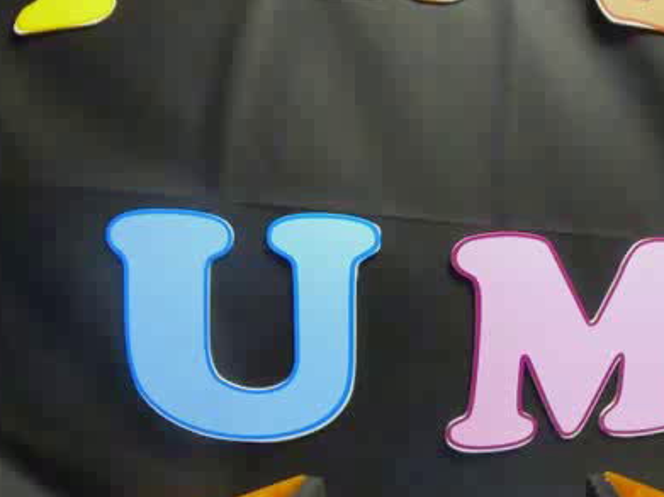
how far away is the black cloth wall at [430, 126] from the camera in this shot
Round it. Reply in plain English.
I'd estimate 25 inches.

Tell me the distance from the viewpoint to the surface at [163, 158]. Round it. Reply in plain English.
Approximately 25 inches.

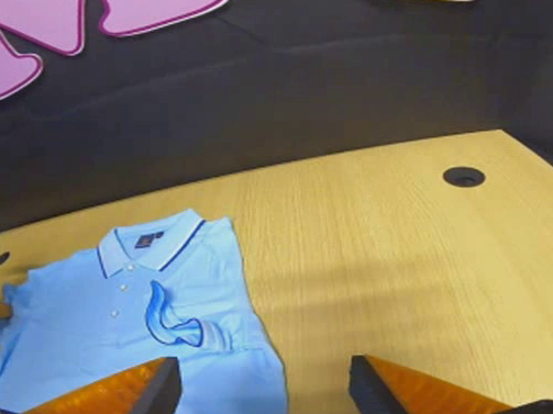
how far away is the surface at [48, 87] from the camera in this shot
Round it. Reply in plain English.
I'd estimate 15 inches.

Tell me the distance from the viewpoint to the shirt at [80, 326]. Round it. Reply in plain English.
Approximately 14 inches.

